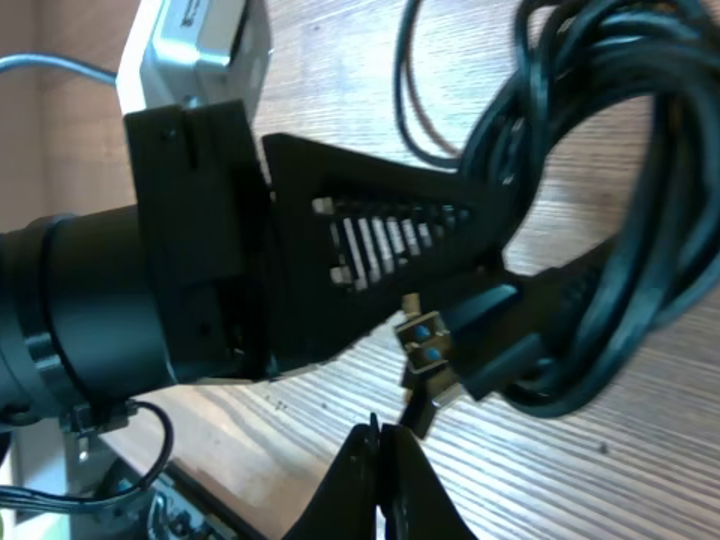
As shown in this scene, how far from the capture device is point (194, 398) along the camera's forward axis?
53.4 cm

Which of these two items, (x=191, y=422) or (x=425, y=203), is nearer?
(x=425, y=203)

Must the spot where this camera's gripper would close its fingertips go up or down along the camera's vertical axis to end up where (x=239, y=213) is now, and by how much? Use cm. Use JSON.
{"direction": "up", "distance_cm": 4.8}

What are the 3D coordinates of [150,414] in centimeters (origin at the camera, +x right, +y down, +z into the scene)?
(-25.7, 17.9, 61.2)

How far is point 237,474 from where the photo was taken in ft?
1.605

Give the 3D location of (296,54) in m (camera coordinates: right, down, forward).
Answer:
(-0.048, -0.164, 0.371)

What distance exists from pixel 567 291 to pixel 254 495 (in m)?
0.440

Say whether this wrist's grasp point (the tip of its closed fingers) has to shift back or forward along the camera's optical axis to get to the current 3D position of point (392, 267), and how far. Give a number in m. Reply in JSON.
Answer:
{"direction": "forward", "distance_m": 0.047}

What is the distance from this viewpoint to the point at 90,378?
13.0 cm

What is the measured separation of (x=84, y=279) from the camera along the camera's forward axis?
12.5 cm

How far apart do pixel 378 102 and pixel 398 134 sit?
2.7cm

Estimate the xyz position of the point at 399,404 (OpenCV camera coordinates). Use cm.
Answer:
(2.8, 9.2, 33.4)

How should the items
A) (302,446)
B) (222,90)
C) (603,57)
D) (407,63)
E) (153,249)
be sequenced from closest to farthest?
(153,249), (603,57), (222,90), (407,63), (302,446)

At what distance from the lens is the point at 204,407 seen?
1.706 ft

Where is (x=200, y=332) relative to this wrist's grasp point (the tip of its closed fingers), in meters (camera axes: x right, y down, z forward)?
(-0.038, -0.022, 0.009)

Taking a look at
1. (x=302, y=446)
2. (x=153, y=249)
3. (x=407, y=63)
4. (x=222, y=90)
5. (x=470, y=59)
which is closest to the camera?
(x=153, y=249)

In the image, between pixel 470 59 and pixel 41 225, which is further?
pixel 470 59

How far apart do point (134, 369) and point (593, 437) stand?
222 millimetres

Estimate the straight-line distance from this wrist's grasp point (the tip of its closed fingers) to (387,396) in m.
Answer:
0.253

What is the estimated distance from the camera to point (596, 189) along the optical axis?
233 millimetres

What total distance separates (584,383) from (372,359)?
245 mm

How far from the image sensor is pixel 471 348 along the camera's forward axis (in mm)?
120

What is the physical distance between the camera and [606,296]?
0.109 meters

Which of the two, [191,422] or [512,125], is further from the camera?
[191,422]

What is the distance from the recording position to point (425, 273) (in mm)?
143

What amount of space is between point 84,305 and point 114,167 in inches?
21.94

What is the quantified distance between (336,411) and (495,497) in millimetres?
136
